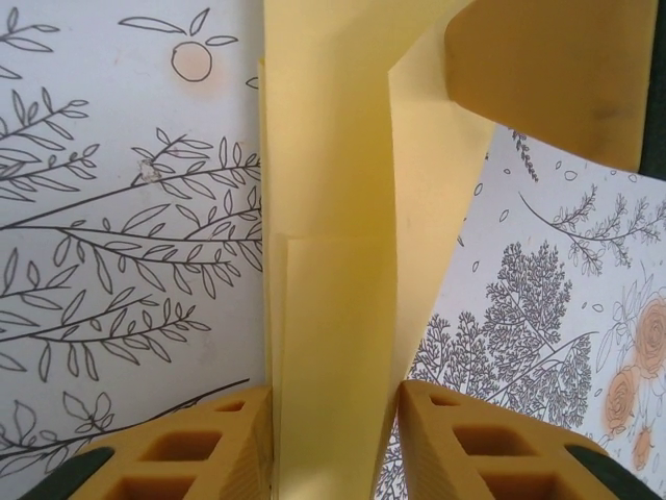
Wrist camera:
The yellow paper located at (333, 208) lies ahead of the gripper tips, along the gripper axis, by 21 millimetres.
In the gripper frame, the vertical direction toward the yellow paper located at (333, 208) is up.
